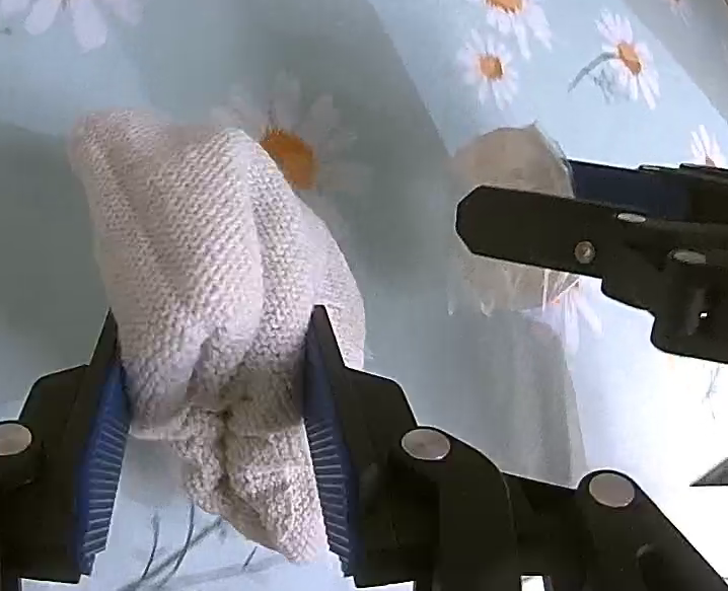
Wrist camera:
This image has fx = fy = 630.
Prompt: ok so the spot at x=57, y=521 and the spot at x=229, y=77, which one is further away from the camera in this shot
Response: spot at x=229, y=77

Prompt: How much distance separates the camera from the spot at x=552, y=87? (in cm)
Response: 28.0

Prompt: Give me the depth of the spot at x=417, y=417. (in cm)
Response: 21.1

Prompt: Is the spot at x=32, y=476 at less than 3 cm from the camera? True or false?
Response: False

